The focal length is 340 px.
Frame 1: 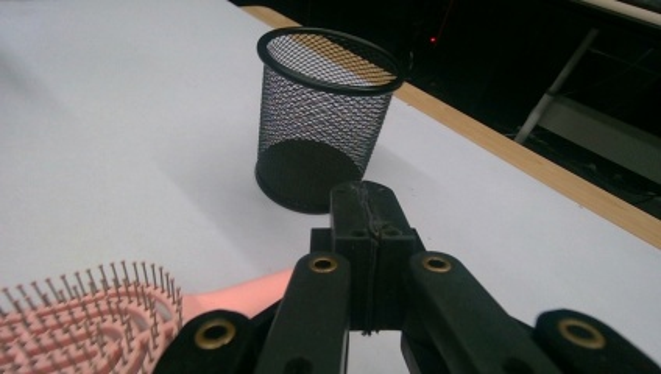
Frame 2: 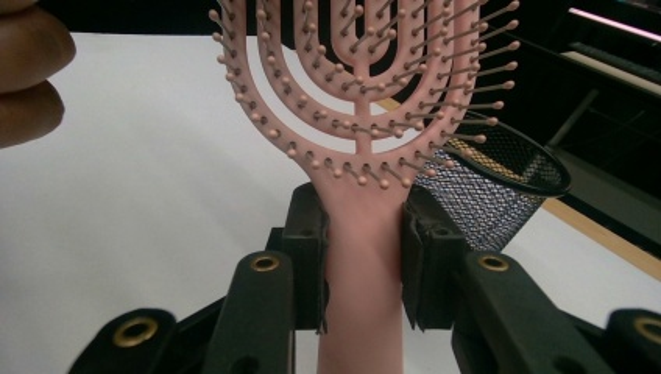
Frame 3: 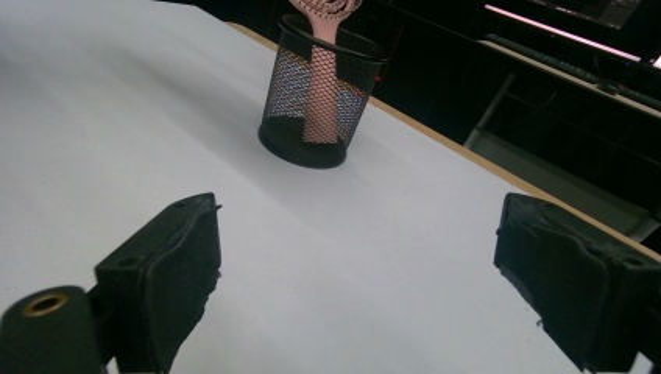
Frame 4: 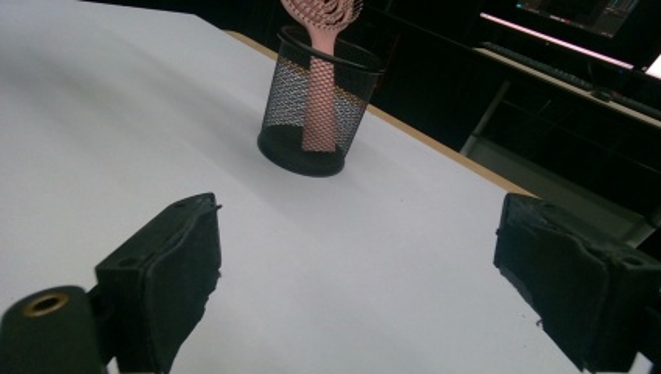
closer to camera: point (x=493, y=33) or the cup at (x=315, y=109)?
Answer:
cup at (x=315, y=109)
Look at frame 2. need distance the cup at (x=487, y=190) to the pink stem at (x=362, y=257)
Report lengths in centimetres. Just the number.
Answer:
11.7
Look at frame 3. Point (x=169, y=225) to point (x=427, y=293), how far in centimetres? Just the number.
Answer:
17.6
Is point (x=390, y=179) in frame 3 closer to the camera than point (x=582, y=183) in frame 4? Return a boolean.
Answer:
True
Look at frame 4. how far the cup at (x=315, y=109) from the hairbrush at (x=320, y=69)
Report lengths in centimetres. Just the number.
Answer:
3.1
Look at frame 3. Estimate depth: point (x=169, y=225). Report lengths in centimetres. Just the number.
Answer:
7.0
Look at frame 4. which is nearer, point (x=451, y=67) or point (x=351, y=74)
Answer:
point (x=351, y=74)
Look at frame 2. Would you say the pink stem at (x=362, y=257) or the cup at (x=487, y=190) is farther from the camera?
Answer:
cup
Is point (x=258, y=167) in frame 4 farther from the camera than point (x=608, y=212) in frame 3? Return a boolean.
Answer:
False
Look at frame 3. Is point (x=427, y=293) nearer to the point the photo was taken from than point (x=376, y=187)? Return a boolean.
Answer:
True
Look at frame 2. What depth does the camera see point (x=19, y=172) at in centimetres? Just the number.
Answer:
20.8
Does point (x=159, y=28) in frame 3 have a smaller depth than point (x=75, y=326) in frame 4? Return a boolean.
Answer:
False
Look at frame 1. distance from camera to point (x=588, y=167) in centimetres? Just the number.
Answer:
167.4
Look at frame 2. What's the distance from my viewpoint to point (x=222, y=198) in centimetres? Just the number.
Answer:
24.2
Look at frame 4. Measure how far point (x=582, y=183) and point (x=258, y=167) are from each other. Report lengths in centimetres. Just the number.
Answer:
168.7
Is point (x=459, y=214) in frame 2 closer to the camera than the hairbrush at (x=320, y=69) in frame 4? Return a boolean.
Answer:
True
